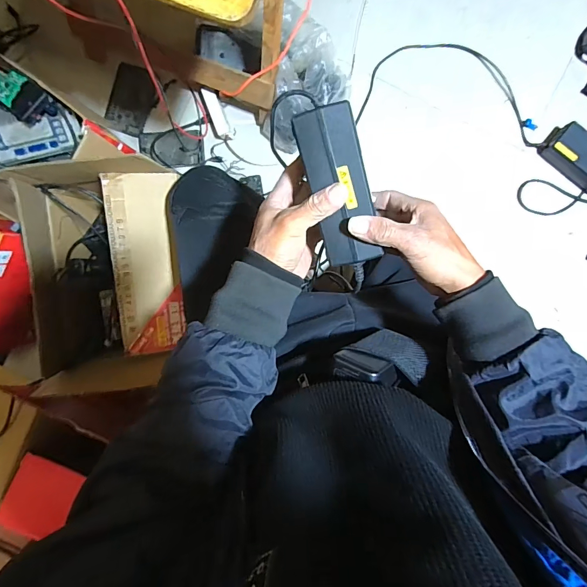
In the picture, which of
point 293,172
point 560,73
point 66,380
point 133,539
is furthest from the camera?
point 560,73

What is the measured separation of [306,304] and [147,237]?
311 millimetres

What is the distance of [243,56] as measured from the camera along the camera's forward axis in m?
0.88

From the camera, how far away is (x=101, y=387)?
2.166 ft

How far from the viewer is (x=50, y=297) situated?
2.079 feet

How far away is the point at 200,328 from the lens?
35.9cm

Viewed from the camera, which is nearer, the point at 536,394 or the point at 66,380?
the point at 536,394

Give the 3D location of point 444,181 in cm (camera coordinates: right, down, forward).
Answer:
(40.2, -29.6, 93.3)

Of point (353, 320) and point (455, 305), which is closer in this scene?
point (455, 305)

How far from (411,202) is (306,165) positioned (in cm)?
11.6

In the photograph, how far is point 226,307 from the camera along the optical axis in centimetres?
35.9

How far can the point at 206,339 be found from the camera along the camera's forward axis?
1.142 ft

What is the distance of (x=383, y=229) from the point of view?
33.9cm

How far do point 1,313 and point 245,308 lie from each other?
73.1 cm

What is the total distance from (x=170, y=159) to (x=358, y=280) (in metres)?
0.73

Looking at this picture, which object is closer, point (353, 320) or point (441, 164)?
point (353, 320)

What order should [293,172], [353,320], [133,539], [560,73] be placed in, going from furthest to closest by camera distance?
1. [560,73]
2. [353,320]
3. [293,172]
4. [133,539]

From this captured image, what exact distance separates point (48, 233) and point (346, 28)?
0.79 metres

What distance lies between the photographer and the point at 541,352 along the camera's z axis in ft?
1.04

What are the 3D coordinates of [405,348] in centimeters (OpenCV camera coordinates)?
(13.3, 6.3, 42.4)

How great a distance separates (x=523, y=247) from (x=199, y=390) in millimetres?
880

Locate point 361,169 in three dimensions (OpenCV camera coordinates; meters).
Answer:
(0.067, -0.119, 0.345)

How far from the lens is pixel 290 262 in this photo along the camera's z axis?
360mm
